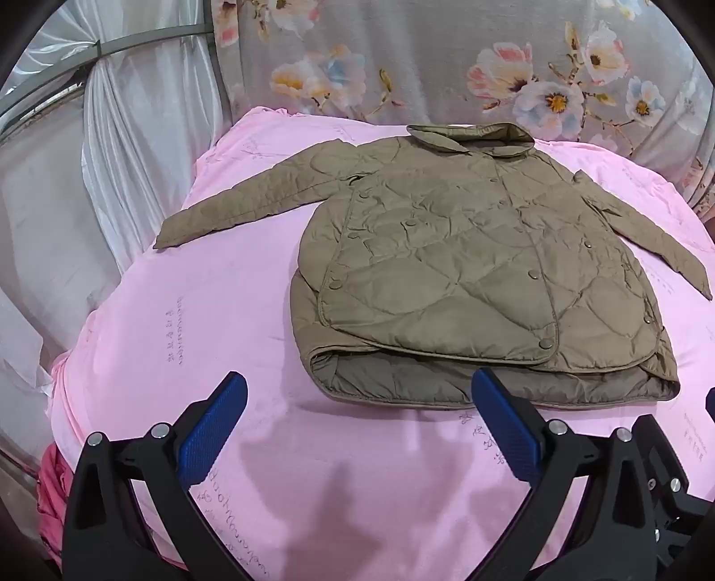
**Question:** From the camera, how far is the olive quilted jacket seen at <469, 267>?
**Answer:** 276 millimeters

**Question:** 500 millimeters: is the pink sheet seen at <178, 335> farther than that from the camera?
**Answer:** no

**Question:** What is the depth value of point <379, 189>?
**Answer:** 415 millimeters

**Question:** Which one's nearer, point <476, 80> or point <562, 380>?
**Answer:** point <562, 380>

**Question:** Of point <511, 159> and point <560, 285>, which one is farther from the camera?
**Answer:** point <511, 159>

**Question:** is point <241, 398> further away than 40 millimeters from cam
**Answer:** yes

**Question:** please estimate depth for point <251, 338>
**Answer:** 286 millimeters

